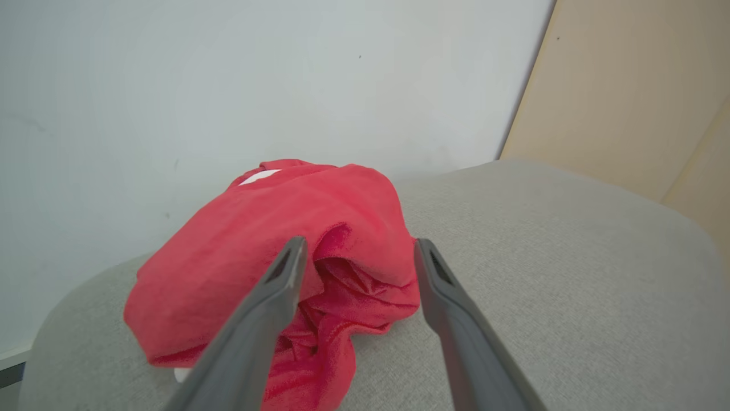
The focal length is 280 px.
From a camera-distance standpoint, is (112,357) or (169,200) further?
(169,200)

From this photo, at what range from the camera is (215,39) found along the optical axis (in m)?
0.408

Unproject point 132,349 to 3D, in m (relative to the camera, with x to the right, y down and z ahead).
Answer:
(-0.157, 0.083, 0.183)

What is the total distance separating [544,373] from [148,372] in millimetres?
262

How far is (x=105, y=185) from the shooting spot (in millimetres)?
414

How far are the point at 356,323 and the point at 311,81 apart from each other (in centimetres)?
50.6

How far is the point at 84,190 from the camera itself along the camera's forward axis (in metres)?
0.401

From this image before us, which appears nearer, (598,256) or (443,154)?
(598,256)

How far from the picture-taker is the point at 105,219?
0.437 metres

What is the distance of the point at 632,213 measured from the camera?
0.428m

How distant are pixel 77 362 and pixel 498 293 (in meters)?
0.324

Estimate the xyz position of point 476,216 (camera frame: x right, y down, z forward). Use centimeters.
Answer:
(14.5, -1.4, 36.1)

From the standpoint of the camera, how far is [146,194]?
45.7 centimetres

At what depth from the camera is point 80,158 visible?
38.0 centimetres

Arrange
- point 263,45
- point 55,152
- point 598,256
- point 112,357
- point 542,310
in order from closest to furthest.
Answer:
point 112,357
point 542,310
point 598,256
point 55,152
point 263,45

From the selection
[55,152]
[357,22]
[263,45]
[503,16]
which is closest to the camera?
[55,152]

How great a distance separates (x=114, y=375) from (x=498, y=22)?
1026 millimetres

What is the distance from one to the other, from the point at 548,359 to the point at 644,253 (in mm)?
272

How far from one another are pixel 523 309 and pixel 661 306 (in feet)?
0.541

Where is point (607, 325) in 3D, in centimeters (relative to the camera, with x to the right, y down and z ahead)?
(20.9, 8.4, 23.1)

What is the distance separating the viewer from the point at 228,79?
17.59 inches

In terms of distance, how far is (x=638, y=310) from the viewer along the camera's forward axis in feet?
0.825
